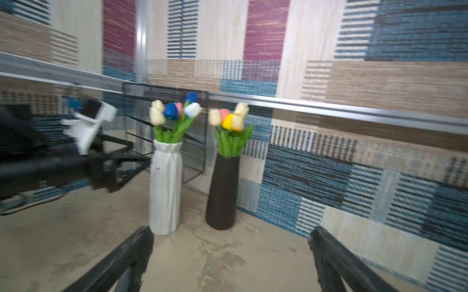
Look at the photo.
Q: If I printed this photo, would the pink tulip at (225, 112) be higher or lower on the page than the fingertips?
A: The pink tulip at (225, 112) is higher in the photo.
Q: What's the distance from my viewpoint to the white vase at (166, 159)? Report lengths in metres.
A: 0.412 m, roughly.
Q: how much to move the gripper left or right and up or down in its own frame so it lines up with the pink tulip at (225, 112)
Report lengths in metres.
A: It's 0.013 m left and 0.045 m down.
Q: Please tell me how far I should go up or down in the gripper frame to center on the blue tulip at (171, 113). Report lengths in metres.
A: It's 0.033 m down.
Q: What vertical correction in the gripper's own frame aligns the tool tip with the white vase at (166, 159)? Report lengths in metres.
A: It's 0.131 m down.
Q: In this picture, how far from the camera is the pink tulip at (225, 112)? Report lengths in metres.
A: Approximately 0.462 m.
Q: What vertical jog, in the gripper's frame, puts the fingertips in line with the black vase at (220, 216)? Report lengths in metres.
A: Shift 0.313 m down.
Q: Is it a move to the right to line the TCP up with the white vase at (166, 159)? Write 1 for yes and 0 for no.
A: 0
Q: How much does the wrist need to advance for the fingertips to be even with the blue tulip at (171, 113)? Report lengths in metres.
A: Roughly 0.342 m.
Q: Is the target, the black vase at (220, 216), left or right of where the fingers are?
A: My answer: left.
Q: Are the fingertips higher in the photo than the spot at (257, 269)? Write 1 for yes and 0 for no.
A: 1.
